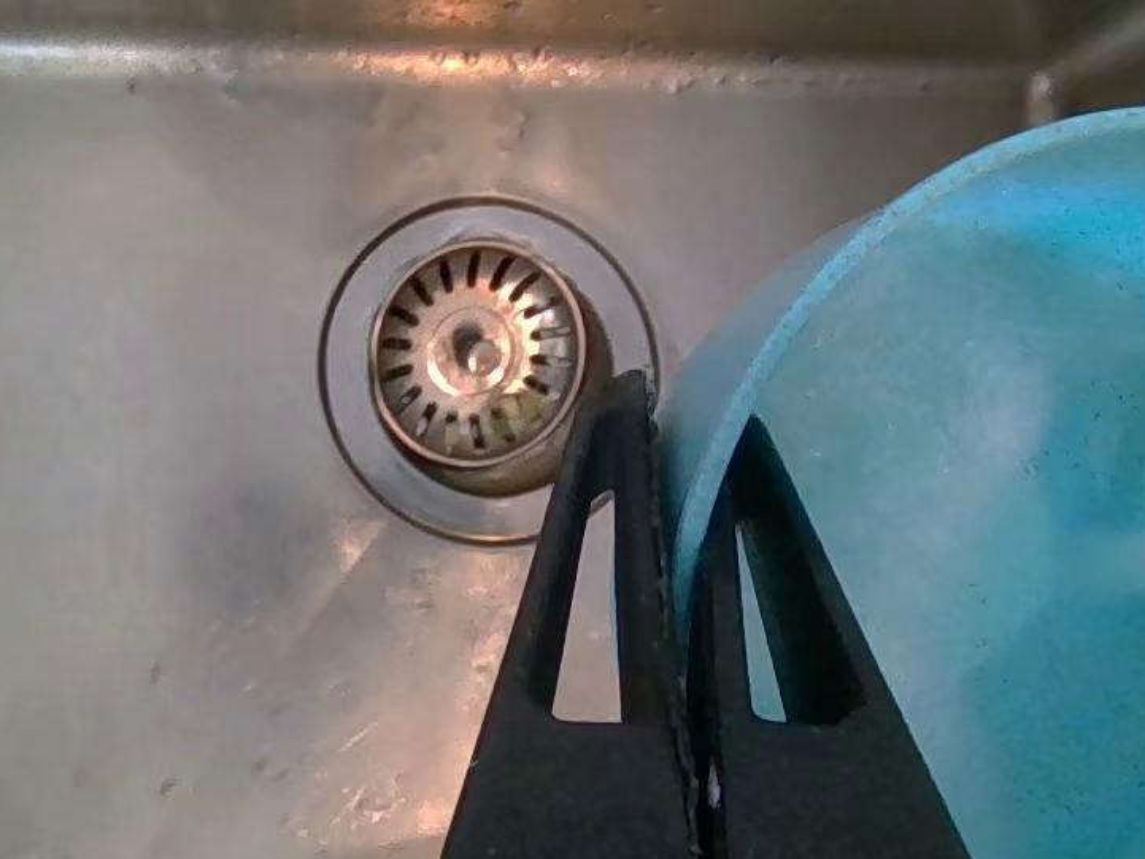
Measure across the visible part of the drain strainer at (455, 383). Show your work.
Actual size ~ 11.4 cm
Endpoints: (373, 492), (572, 229)
Size in pixels = sqrt((572 - 373)**2 + (492 - 229)**2) = 330 px
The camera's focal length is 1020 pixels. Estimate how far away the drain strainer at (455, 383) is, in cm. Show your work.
Distance from the camera = focal length * actual size / size in pixels = 1020 * 11.4 / 330 = 35.2 cm
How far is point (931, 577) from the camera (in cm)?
18.7
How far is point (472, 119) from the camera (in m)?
0.346
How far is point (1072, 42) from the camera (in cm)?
37.2
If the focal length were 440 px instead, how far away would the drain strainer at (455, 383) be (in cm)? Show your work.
Distance from the camera = focal length * actual size / size in pixels = 440 * 11.4 / 330 = 15.2 cm
